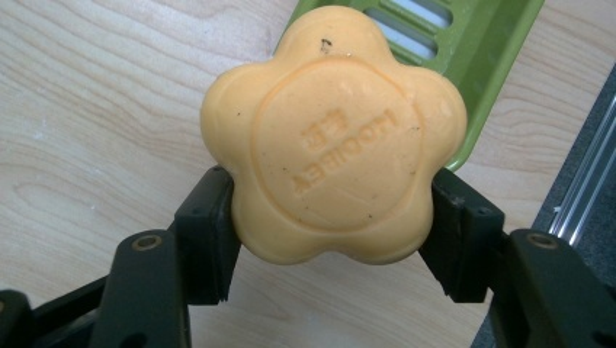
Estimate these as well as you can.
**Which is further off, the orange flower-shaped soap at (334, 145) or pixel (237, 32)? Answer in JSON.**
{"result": "pixel (237, 32)"}

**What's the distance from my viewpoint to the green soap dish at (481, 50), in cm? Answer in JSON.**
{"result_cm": 15.3}

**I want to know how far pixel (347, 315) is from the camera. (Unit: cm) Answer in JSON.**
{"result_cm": 17.2}

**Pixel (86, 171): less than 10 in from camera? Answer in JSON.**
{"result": true}

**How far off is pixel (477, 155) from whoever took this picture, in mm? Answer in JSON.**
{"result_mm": 172}

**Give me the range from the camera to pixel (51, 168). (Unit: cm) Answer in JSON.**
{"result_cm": 15.7}

